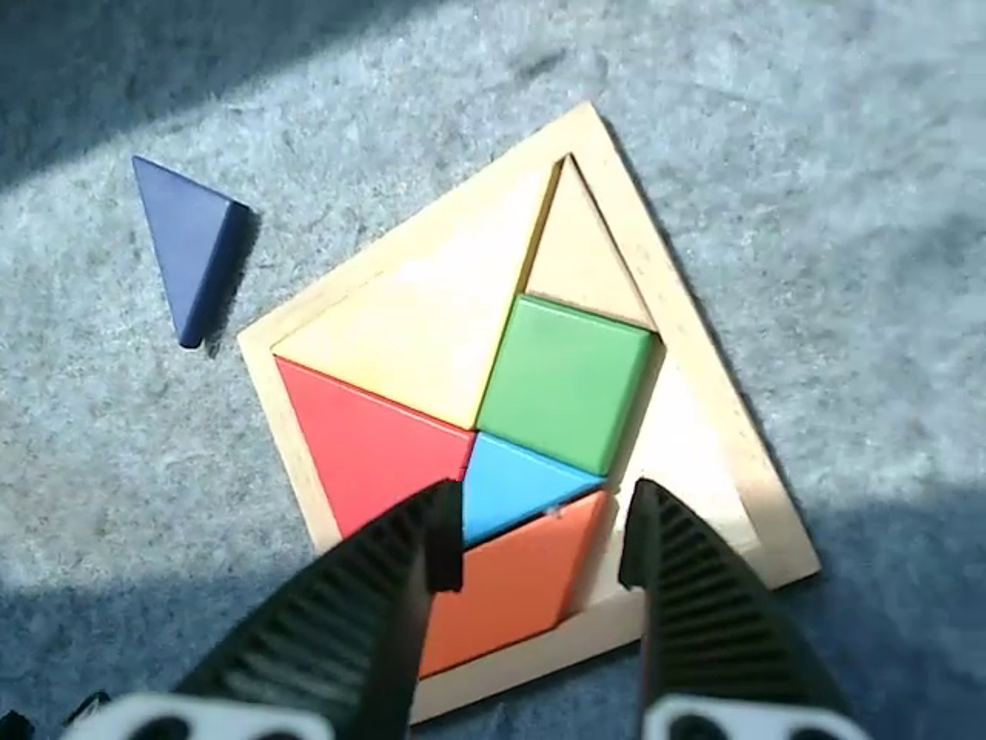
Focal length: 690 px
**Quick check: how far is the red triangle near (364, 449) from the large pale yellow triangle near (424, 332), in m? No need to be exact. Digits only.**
0.04

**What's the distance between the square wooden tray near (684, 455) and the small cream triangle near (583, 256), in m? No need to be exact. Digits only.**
0.05

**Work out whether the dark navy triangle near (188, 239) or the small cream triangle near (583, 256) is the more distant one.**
dark navy triangle

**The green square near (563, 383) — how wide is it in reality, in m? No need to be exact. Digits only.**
0.04

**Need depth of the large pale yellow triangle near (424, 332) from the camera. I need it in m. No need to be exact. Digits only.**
0.18

